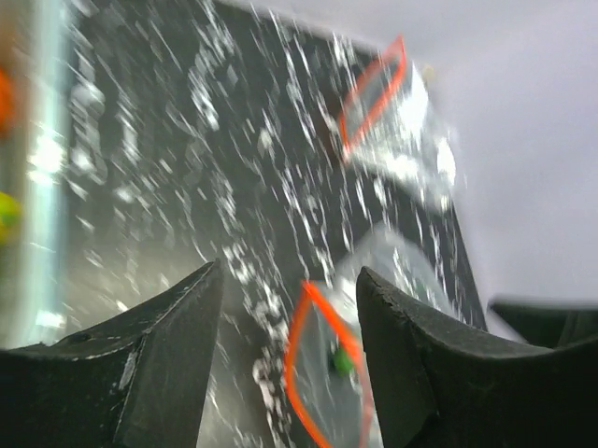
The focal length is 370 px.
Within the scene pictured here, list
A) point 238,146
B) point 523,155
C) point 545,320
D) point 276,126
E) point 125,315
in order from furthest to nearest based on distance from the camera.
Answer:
point 523,155 → point 276,126 → point 238,146 → point 545,320 → point 125,315

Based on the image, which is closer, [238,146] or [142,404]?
[142,404]

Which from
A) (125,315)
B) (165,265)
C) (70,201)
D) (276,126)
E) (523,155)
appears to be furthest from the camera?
(523,155)

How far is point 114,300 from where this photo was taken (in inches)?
13.09

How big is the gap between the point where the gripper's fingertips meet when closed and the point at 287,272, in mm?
313

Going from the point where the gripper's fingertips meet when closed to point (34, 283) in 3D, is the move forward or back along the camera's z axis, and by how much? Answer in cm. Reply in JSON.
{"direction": "forward", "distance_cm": 14.9}

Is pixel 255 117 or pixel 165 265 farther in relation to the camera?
pixel 255 117

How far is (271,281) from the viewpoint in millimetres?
442

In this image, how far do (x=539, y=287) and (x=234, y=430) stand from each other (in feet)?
2.044

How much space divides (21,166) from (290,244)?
0.953 feet

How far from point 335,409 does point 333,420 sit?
0.043ft

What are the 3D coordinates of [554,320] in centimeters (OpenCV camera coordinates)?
(20.9, 7.5, 28.8)

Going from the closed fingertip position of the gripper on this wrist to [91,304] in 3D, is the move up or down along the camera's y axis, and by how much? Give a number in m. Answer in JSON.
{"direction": "down", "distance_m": 0.050}

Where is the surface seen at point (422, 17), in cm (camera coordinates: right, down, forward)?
(23.6, -37.9, 65.6)

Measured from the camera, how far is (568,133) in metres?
0.655

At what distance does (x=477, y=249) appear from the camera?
30.71 inches

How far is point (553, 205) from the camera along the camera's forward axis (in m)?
0.671

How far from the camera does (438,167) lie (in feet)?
2.050

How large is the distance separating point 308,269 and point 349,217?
121 mm

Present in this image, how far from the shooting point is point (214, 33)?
1.578 feet

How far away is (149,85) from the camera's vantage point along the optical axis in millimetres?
406

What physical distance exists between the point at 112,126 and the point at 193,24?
0.191 metres

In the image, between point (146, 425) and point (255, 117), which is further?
point (255, 117)

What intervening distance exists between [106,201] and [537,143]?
746 mm

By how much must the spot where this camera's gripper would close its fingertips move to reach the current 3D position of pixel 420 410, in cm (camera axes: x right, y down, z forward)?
(2.7, 1.8, -7.6)

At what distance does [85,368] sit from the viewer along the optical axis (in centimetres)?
5.2

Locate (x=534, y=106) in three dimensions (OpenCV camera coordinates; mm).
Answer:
(468, -231, 698)
